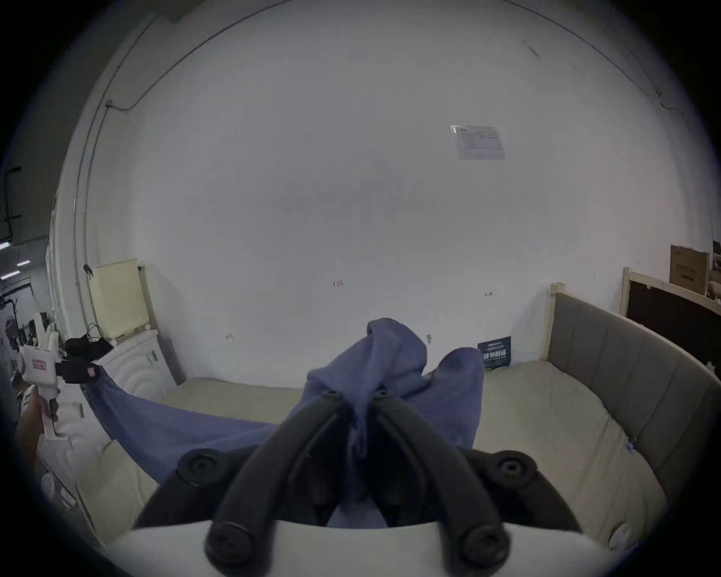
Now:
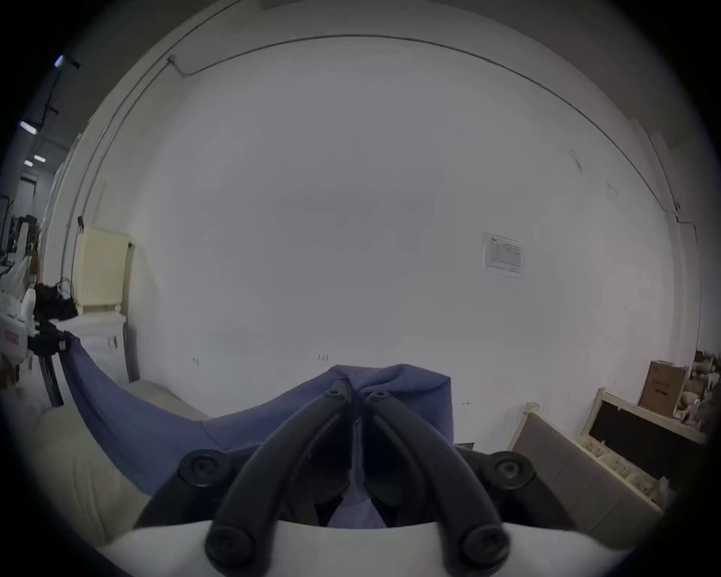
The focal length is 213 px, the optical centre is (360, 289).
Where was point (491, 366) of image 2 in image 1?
[507, 250]
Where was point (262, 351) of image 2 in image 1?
[286, 303]
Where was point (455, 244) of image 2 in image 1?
[427, 143]
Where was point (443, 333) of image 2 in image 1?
[446, 228]
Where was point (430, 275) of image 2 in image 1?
[413, 178]
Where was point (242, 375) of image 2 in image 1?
[276, 333]
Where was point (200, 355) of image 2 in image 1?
[234, 332]
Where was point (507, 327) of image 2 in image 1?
[509, 208]
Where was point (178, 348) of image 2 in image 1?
[213, 337]
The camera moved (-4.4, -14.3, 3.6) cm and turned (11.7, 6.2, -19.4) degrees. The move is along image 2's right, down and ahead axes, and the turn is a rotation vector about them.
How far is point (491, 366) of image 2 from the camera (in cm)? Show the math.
Same point in image 1: (507, 250)
Lens distortion: too large to triangulate
Depth by eye ~ 80.5 cm
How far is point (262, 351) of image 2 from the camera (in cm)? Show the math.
Same point in image 1: (286, 303)
Lens distortion: too large to triangulate
Depth by eye ~ 76.0 cm
